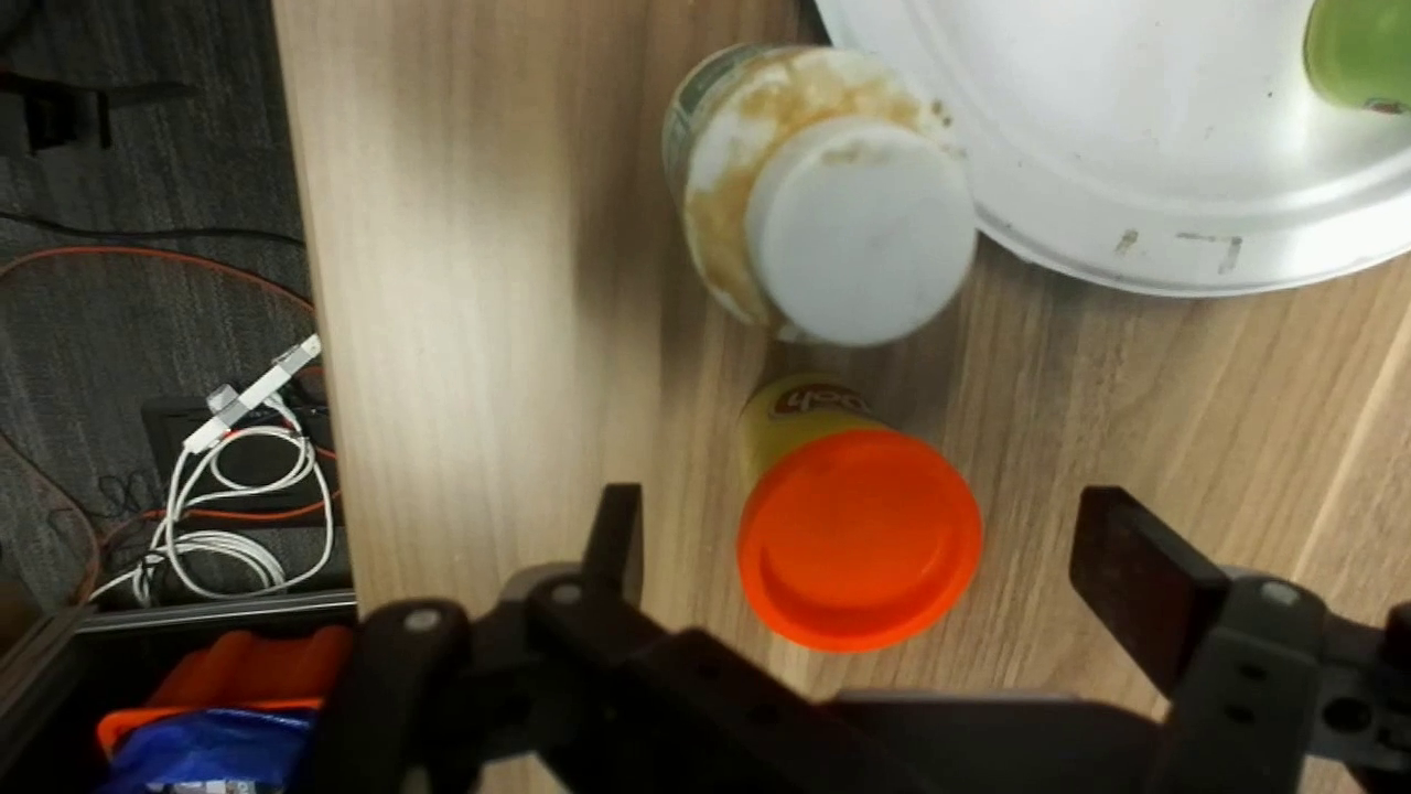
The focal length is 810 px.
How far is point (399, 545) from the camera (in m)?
0.216
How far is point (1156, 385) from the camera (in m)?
0.220
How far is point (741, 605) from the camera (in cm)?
23.7
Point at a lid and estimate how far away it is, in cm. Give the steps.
Pixel: (865, 562)
Endpoints: (739, 565), (980, 517)
Apparent span = √((980 - 739)² + (565 - 517)²) = 246 px
True span ≈ 5.0 cm
Depth = focal length · true span / apparent span = 810 · 5.0 / 246 = 16.5 cm
